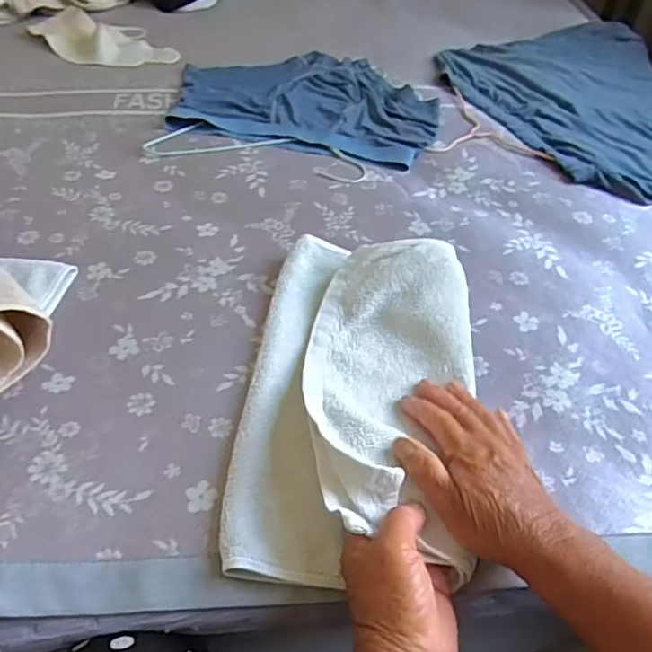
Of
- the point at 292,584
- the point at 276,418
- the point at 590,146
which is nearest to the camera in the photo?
the point at 292,584

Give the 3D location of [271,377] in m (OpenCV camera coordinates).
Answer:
(-0.045, 0.043, 0.481)

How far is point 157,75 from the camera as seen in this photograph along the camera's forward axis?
0.850 m

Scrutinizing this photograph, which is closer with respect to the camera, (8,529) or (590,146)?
(8,529)

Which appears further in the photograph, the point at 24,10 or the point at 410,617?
the point at 24,10

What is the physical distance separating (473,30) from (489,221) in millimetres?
514

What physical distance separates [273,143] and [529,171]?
1.063ft

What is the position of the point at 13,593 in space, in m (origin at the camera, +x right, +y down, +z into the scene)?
(-0.203, 0.174, 0.377)

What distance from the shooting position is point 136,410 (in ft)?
1.547

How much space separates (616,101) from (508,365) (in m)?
0.542

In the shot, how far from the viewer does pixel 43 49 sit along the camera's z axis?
0.873 meters

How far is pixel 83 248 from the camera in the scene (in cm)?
59.5

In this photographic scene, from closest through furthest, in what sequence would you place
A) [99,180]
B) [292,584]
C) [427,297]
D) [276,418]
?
[292,584] < [276,418] < [427,297] < [99,180]

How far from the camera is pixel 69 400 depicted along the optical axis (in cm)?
47.4

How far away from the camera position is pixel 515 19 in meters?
1.005

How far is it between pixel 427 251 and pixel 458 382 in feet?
0.400

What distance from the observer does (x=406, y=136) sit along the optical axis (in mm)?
757

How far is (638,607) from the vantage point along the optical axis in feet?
1.020

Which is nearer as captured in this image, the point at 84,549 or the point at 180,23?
the point at 84,549

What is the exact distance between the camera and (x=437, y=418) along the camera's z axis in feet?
1.440

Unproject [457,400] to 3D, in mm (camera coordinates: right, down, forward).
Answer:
(104, 59, 459)

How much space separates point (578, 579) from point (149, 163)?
0.620 m

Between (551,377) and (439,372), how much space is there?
0.342 ft
